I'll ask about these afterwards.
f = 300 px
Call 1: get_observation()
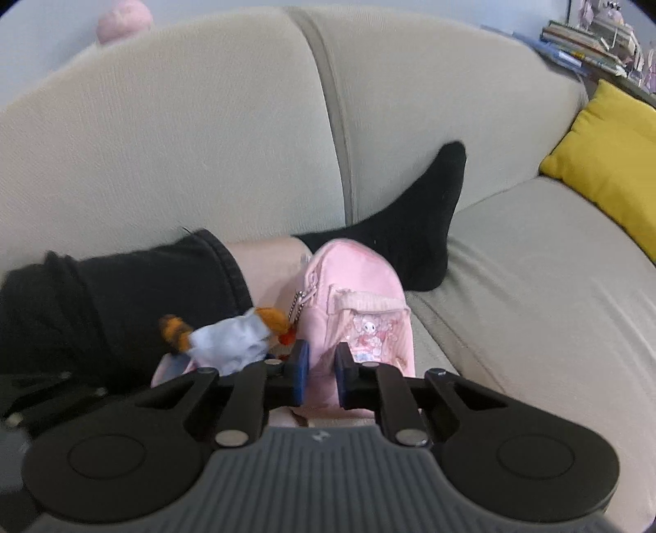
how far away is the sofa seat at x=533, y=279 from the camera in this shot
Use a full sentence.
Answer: The sofa seat at x=533, y=279 lies at roughly 278 mm from the camera.
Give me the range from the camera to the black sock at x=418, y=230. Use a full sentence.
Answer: From the viewpoint of this photo, the black sock at x=418, y=230 is 296 mm away.
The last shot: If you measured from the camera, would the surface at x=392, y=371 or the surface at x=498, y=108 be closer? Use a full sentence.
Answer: Between the surface at x=392, y=371 and the surface at x=498, y=108, the one closer to the camera is the surface at x=392, y=371.
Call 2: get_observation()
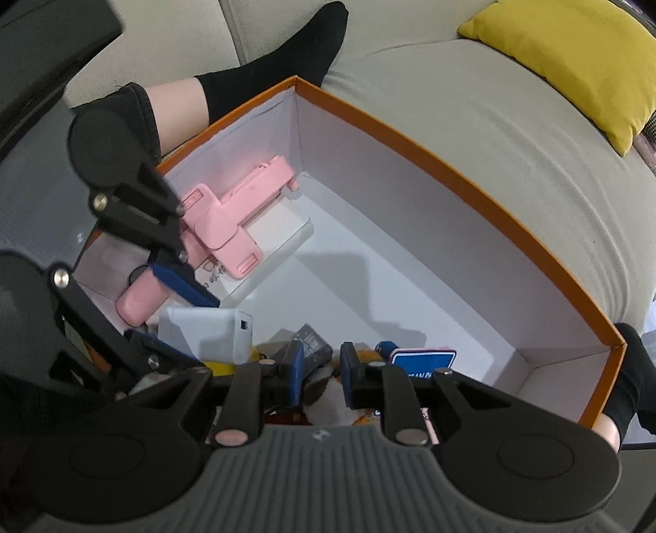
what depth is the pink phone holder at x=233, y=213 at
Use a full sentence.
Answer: The pink phone holder at x=233, y=213 sits 223 mm from the camera.
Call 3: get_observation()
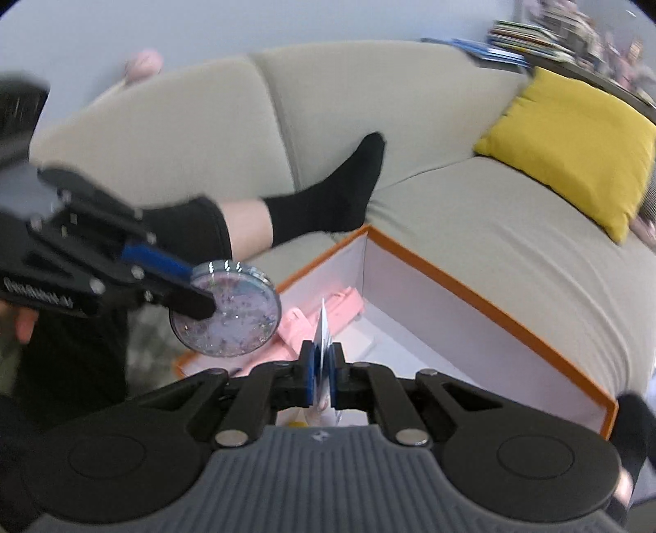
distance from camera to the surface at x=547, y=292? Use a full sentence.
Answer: The surface at x=547, y=292 sits 322 mm from the camera.
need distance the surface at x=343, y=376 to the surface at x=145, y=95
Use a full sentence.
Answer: A straight line from the surface at x=343, y=376 to the surface at x=145, y=95 would be 476 mm long.
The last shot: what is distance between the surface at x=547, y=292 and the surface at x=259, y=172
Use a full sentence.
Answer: The straight-line distance between the surface at x=547, y=292 and the surface at x=259, y=172 is 457 mm.
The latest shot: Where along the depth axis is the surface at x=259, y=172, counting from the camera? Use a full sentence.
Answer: The surface at x=259, y=172 has a depth from the camera of 457 mm.
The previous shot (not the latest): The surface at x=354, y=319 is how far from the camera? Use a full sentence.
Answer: The surface at x=354, y=319 appears at a camera distance of 240 mm.
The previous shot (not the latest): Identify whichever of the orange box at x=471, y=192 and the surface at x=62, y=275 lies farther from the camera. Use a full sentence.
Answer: Between the orange box at x=471, y=192 and the surface at x=62, y=275, the more distant from the lens is the orange box at x=471, y=192.
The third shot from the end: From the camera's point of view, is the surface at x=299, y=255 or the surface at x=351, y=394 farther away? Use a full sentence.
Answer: Of the surface at x=351, y=394 and the surface at x=299, y=255, the one sitting further away is the surface at x=299, y=255.
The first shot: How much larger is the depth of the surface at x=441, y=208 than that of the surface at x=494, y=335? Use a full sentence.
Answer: Subtracting the depth of the surface at x=494, y=335 from that of the surface at x=441, y=208 gives 63 mm.
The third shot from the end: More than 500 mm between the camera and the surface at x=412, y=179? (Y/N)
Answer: N
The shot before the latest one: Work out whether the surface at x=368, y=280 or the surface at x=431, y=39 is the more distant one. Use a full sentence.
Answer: Comparing how far the surface at x=368, y=280 and the surface at x=431, y=39 are from the camera, the farther is the surface at x=431, y=39.
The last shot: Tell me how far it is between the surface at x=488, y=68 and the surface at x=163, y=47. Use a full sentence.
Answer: A straight line from the surface at x=488, y=68 to the surface at x=163, y=47 would be 772 mm long.
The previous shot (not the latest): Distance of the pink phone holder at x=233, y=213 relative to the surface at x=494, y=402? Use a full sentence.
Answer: The vector from the surface at x=494, y=402 to the pink phone holder at x=233, y=213 has a length of 208 mm.
